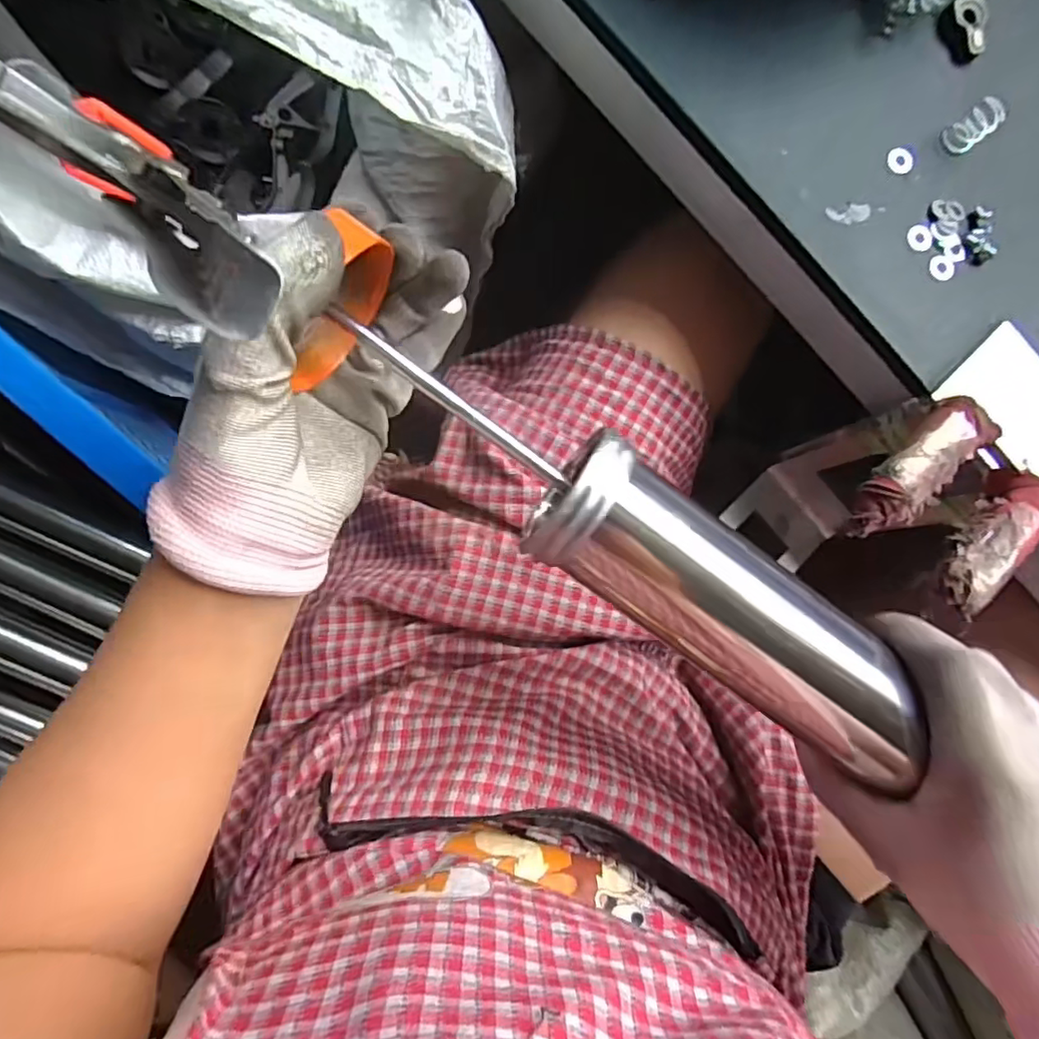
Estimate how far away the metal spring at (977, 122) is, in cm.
30.0
